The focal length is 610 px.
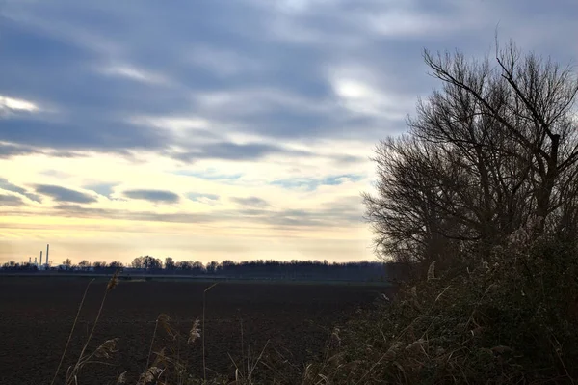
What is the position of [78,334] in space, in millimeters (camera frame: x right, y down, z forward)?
(-9505, 6394, 27516)

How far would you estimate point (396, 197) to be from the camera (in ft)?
99.8

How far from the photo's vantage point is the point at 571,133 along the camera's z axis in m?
25.4

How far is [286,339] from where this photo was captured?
86.8ft

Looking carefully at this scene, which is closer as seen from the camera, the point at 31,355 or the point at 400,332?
the point at 400,332

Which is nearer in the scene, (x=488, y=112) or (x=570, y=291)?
(x=570, y=291)

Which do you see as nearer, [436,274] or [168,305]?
[436,274]

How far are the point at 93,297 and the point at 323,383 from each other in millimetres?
55026

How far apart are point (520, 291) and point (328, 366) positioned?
230cm

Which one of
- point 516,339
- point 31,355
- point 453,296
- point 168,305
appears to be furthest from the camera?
point 168,305

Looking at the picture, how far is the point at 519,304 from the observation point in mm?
6598

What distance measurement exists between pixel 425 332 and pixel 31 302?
4979cm

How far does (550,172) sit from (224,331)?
54.2ft

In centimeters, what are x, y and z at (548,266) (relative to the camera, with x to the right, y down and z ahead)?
(293, 84, 688)

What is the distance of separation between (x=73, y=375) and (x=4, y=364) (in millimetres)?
17057

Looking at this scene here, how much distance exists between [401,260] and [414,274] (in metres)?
12.6

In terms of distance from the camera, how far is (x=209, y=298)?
61.4 meters

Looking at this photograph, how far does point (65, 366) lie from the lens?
19266 mm

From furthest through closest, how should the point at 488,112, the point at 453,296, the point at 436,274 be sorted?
the point at 488,112 → the point at 436,274 → the point at 453,296

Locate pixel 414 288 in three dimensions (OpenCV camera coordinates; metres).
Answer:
(1.68, 1.28, 8.15)

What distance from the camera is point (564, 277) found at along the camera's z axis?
6.78 m

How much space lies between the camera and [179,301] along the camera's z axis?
178 ft

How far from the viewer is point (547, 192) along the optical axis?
2066cm
